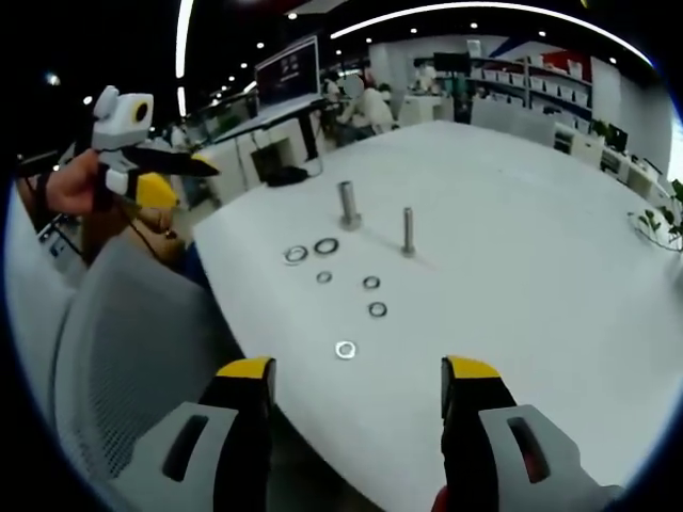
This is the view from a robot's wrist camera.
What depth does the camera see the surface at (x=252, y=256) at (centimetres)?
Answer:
32.3
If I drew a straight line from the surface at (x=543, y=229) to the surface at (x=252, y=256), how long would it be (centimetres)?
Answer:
46.2
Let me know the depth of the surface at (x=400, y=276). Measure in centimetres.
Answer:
24.6
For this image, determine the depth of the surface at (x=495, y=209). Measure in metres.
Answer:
0.312
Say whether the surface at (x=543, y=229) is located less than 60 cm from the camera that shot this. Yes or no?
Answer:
Yes.
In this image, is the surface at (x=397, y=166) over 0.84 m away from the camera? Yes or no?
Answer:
No.
